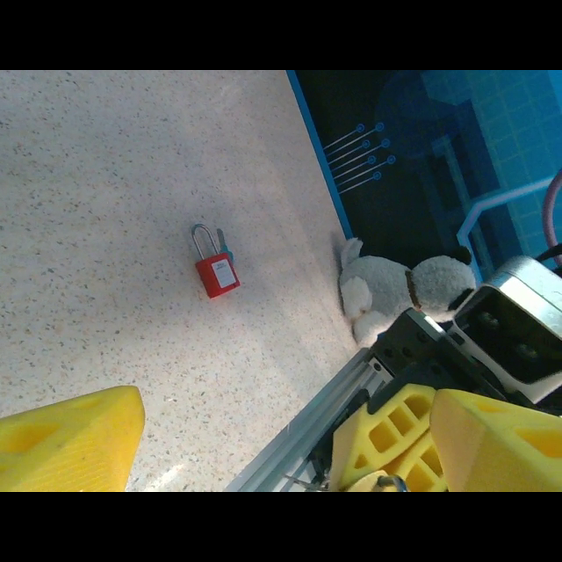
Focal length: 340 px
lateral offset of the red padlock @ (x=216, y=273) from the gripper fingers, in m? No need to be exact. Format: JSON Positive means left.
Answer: {"left_m": 0.08}
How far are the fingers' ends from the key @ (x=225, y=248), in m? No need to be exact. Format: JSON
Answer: {"estimate_m": 0.37}
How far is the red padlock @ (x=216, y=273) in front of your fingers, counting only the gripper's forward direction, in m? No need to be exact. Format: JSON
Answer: {"estimate_m": 0.29}
